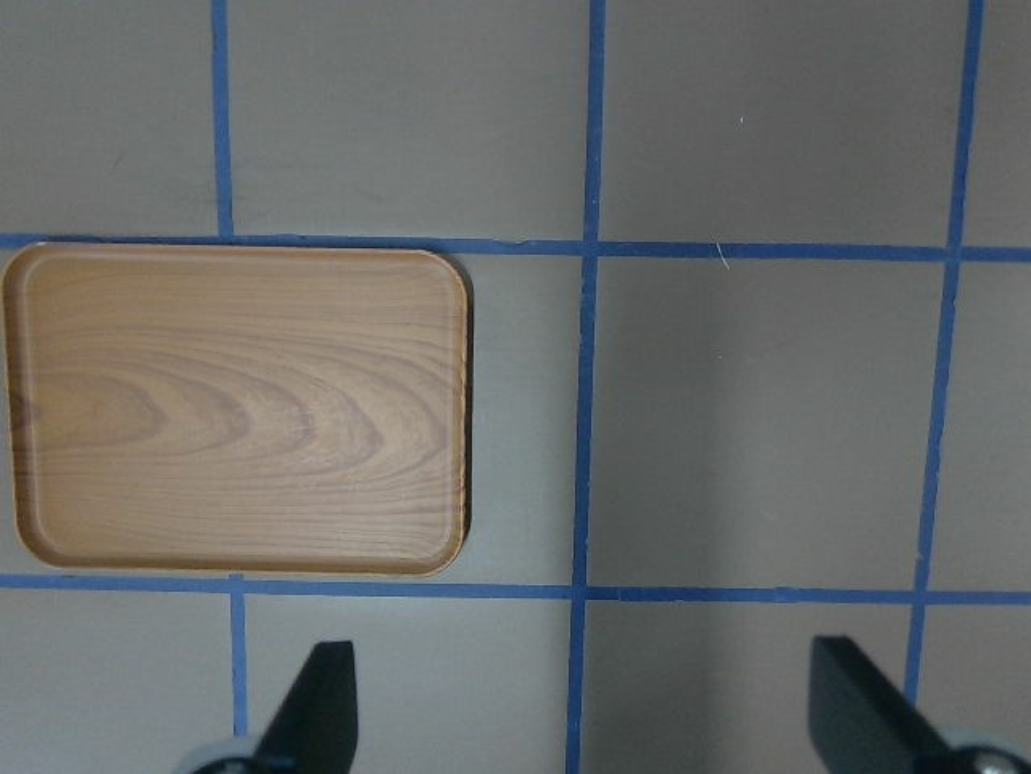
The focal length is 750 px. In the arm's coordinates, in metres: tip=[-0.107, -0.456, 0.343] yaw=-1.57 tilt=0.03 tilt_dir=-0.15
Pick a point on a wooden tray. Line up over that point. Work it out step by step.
Wooden tray: pixel (227, 407)
Going straight down, the gripper lands at: (540, 428)
Gap right in the image ≈ -0.214 m
Gap up in the image ≈ 0.019 m
Image right, in the arm's axes = (cos(yaw), sin(yaw)) = (cos(-1.57), sin(-1.57)) = (0.001, -1.000)
Image up, in the arm's axes = (-sin(yaw), cos(yaw)) = (1.000, 0.001)
Move = gap right * image right + gap up * image up = -0.214 * (0.001, -1.000) + 0.019 * (1.000, 0.001) = (0.019, 0.214) m
Goal = tip + move = (-0.107, -0.456) + (0.019, 0.214) = (-0.088, -0.242) m
Length of the move = sqrt(0.019^2 + 0.214^2) = 0.215 m
Lined up before moving (within 0.02 m)? 0.215 >= 0.02, so no
